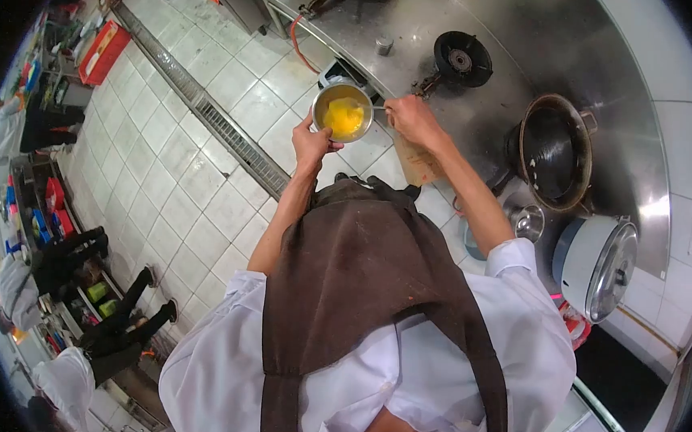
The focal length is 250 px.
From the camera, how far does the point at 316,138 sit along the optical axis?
0.46 m

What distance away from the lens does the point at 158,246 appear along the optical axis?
1557mm

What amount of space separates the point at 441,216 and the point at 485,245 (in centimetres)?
113.5

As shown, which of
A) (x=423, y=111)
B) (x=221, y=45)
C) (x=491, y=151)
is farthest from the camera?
(x=221, y=45)

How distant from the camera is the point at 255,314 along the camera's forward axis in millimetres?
214

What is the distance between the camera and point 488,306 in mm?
210

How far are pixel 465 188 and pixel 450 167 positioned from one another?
4.5 cm

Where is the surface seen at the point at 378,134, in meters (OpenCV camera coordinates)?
(0.187, -0.484, 1.409)

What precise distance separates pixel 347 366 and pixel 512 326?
15.6 centimetres

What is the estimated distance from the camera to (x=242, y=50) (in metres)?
1.27

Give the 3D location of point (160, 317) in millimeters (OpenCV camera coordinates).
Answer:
(-1736, 916, 1665)

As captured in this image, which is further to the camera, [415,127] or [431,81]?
[431,81]

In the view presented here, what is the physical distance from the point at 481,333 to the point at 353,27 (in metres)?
0.97

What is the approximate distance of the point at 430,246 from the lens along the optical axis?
1.048 ft

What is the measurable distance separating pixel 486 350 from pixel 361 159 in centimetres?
137.4

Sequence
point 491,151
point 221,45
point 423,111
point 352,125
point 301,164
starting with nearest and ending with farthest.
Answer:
point 423,111, point 301,164, point 352,125, point 491,151, point 221,45

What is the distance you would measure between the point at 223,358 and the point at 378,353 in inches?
5.03

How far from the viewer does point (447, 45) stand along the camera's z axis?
66.0 cm

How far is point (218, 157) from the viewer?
4.738 feet

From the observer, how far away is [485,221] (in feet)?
1.27

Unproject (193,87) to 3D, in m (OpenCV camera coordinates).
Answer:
(-1.055, -0.892, 1.301)

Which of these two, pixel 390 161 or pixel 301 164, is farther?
pixel 390 161
